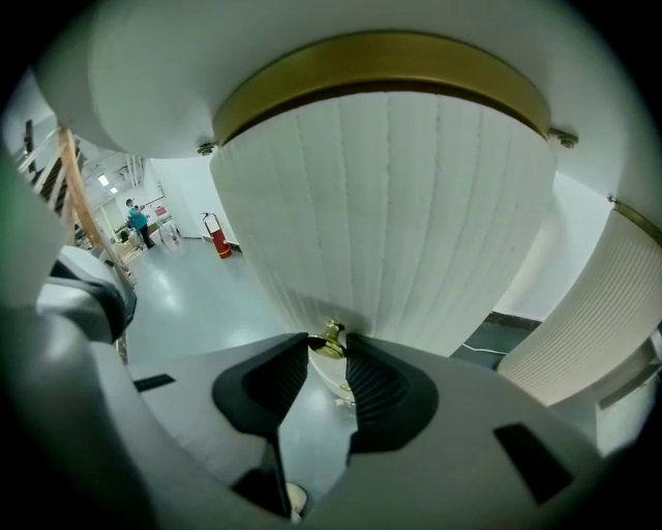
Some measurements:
What's nearer the camera in this picture, the spot at pixel [242, 354] or the spot at pixel [221, 269]?
Answer:
the spot at pixel [242, 354]
Determine whether the brass drawer knob seen at [329, 336] is positioned farther from the camera than the spot at pixel [223, 257].
Answer:
no
Along the viewing direction, how far away is the spot at pixel [229, 353]? Roughly is fine. Say it as you would aloud.
Answer:
sixty-four millimetres
camera to the spot at pixel [226, 278] distance pls
Roughly is fine. Say it as you would aloud.
Answer:
one thousand one hundred sixty-five millimetres
depth from camera for the spot at pixel [223, 302]
Roughly is fine. Say it as you would aloud.
Answer:
nine hundred sixty millimetres
For this image, determine the depth of the spot at pixel [302, 352]. Roughly is fine. Say it as you would aloud.
Answer:
one hundred millimetres
So how far is the spot at pixel [226, 278] from the spot at pixel [302, 352]? Roughly is fine. Say it as you would aloud.
Answer:
one thousand three hundred seventy-one millimetres
